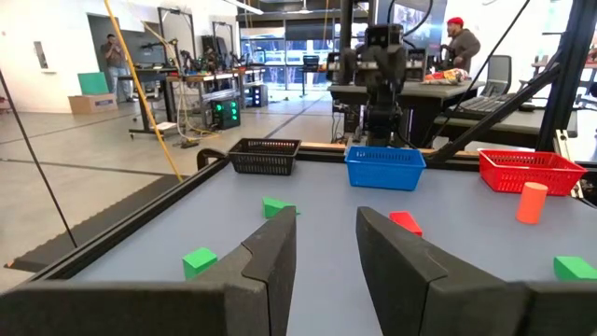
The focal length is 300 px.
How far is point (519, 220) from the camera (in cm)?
48.3
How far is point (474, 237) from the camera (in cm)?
43.9
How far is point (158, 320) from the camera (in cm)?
3.6
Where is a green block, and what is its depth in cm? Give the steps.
Location: (200, 259)
Edges: (184, 270), (211, 252)
Size in the image = sqrt((211 - 184)^2 + (270 - 252)^2) = 32 px
Actual size: about 3.6 cm
Depth = focal length * actual size / size in the image = 300 * 3.6 / 32 = 33.8 cm
